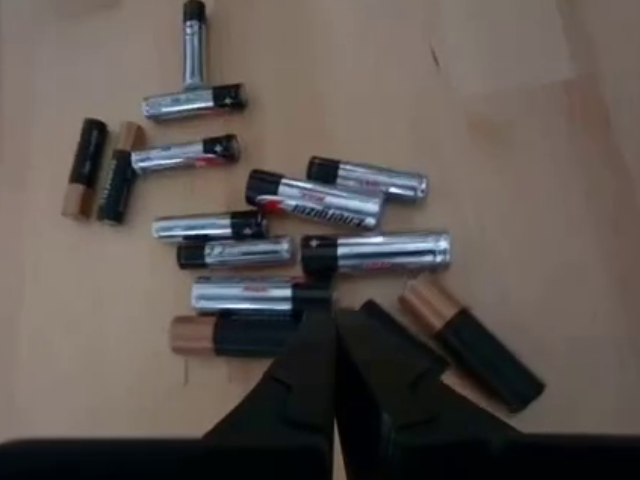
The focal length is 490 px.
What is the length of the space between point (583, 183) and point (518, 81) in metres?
0.044

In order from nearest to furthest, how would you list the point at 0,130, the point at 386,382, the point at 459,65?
the point at 386,382 → the point at 459,65 → the point at 0,130

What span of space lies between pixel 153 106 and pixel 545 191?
5.98 inches

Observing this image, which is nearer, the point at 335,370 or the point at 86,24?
the point at 335,370

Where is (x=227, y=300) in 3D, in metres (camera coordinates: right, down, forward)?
(-0.032, 0.021, 0.169)

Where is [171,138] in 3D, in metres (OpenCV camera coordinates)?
(-0.062, -0.042, 0.201)

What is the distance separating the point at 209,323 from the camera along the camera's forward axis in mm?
167

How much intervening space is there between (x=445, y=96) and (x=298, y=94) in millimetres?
56

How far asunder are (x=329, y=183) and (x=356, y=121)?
0.031 metres

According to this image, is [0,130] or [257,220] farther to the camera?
[0,130]

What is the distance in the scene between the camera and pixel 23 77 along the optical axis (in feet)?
0.733

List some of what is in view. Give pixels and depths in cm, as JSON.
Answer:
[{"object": "batteries", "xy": [271, 253], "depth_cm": 17.2}, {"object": "table", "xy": [577, 108], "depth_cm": 17.9}, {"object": "bench", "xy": [577, 152], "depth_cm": 17.5}]

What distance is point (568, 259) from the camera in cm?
16.6

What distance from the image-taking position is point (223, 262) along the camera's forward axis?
0.176 metres

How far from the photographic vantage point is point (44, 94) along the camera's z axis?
218mm

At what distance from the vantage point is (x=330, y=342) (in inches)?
3.41

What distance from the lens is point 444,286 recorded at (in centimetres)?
16.3

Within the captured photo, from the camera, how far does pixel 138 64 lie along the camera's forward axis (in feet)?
0.703
